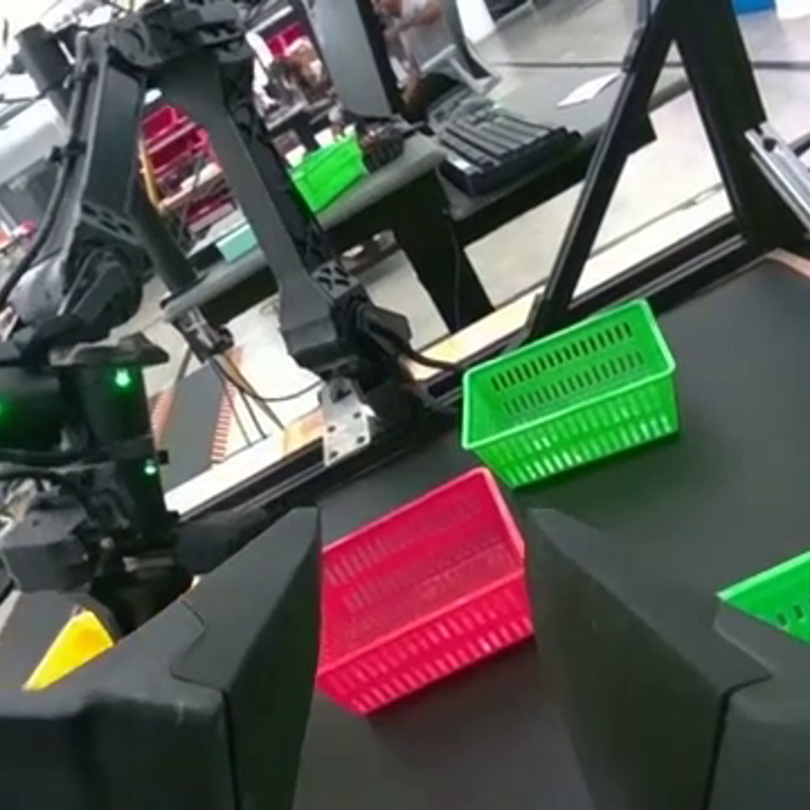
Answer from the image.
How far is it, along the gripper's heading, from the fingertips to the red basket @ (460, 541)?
Roughly 0.359 m.

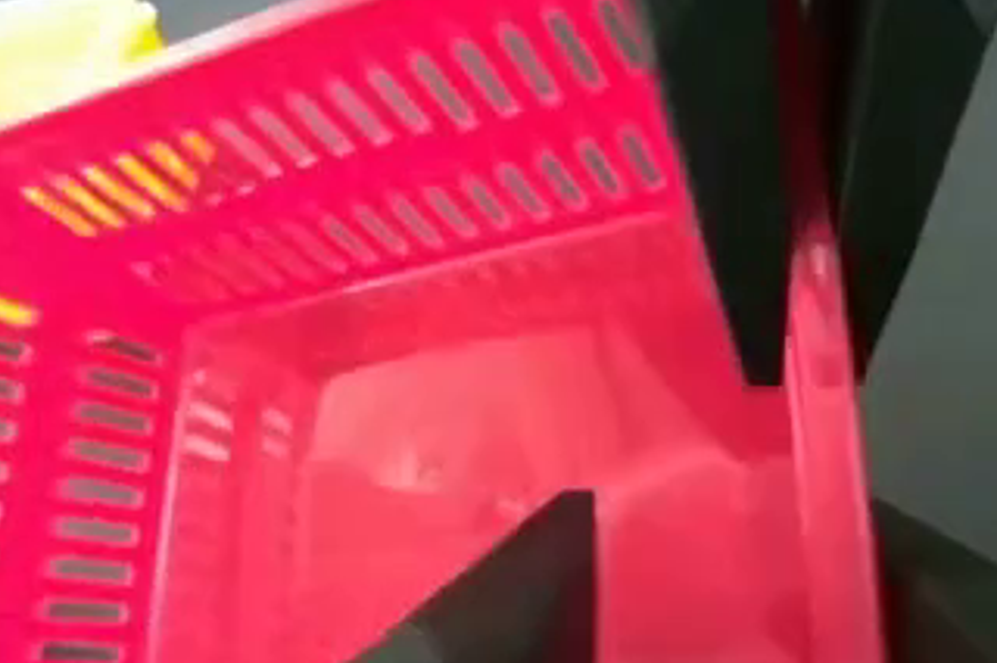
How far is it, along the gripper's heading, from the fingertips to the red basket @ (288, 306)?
Roughly 0.092 m.

